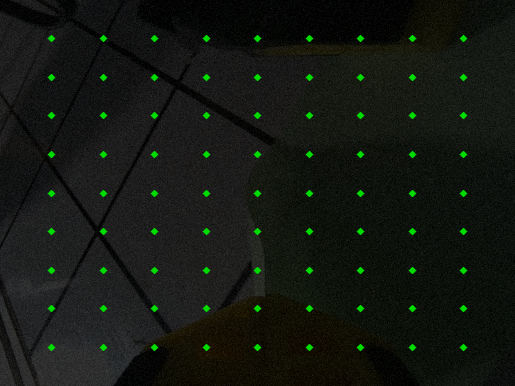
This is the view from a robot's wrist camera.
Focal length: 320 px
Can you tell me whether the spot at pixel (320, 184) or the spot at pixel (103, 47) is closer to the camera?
The spot at pixel (320, 184).
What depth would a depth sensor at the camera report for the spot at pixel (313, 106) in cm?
About 13.0 cm.
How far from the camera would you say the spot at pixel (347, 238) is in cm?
About 11.3 cm.
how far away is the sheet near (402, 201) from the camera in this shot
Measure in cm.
About 10.6 cm.
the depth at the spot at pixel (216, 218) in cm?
About 14.6 cm.
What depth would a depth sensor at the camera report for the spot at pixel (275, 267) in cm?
About 12.4 cm.
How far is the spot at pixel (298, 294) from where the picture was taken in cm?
About 11.8 cm.
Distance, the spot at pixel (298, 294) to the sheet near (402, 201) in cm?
About 5.0 cm.
